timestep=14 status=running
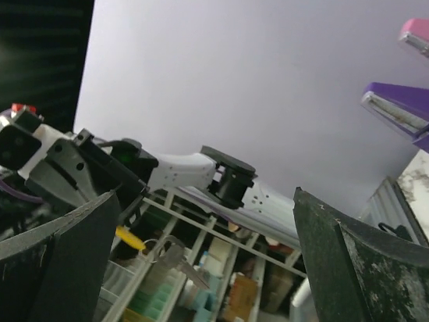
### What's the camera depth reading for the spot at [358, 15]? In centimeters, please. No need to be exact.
67

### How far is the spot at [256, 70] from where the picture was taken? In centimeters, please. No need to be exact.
78

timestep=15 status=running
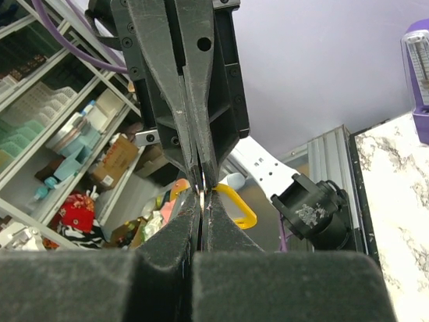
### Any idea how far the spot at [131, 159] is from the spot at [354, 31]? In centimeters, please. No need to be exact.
212

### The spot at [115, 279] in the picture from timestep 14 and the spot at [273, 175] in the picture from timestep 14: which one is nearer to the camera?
spot at [273, 175] in the picture from timestep 14

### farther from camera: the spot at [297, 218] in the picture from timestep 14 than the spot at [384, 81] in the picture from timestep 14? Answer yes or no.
no

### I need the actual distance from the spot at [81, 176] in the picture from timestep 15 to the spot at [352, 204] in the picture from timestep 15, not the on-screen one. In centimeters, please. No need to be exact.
190

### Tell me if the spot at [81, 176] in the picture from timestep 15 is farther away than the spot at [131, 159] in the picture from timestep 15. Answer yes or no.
no

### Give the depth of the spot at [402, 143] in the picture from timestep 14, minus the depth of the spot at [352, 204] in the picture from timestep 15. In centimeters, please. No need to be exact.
20

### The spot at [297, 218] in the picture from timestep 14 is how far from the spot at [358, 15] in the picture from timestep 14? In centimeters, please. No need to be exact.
69

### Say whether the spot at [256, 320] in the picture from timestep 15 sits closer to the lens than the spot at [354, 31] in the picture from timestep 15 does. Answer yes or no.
yes

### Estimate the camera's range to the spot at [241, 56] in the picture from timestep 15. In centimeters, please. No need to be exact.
63

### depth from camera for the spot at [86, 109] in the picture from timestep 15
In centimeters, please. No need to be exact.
234

